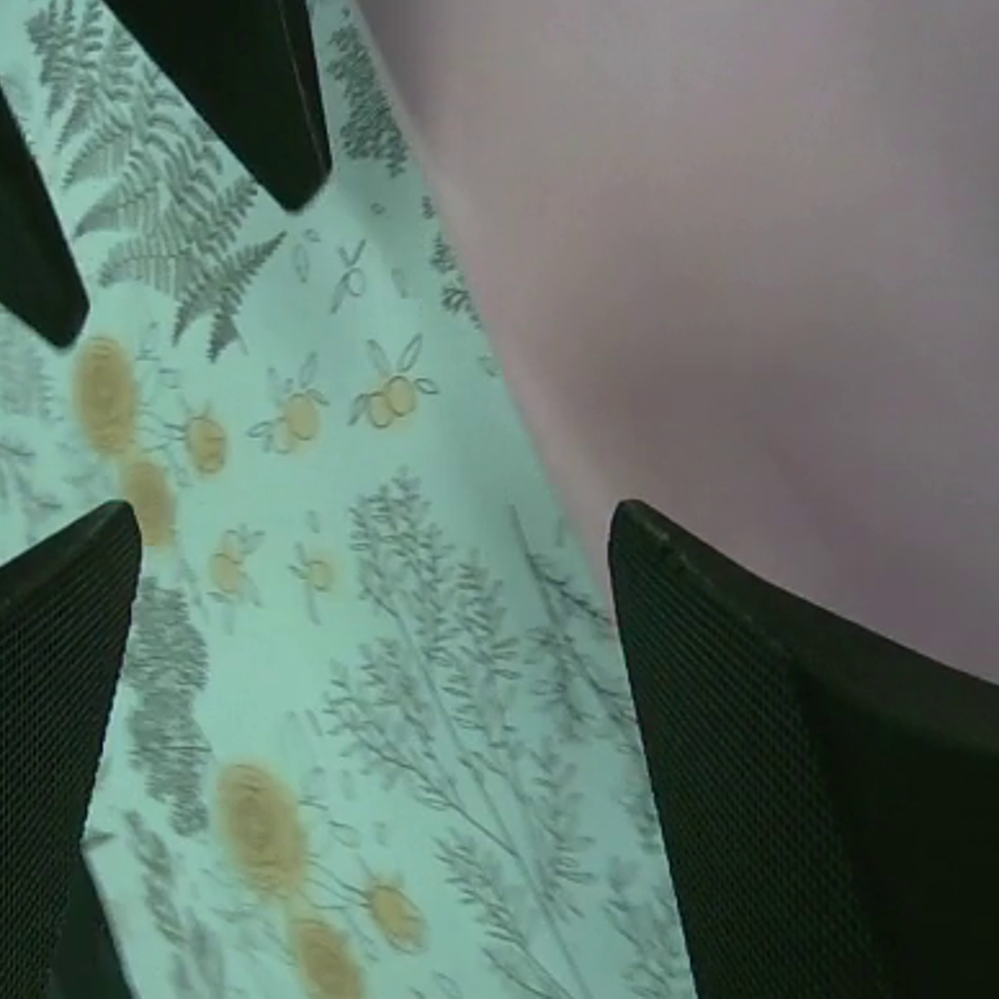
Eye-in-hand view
> How far to go forward till I'm level with the pink cloth at pixel column 796, row 73, in m?
The pink cloth at pixel column 796, row 73: 0.076 m.
> What side-to-side motion aligns the claw with the pink cloth at pixel column 796, row 73, in m?
It comes to 0.074 m to the right.
